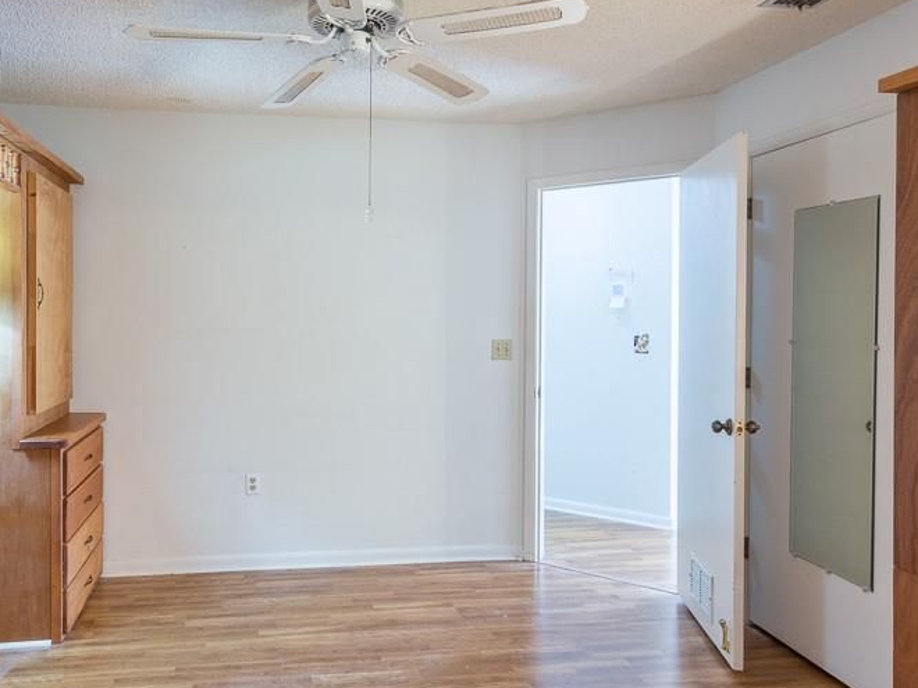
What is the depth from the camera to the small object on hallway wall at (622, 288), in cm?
509.0
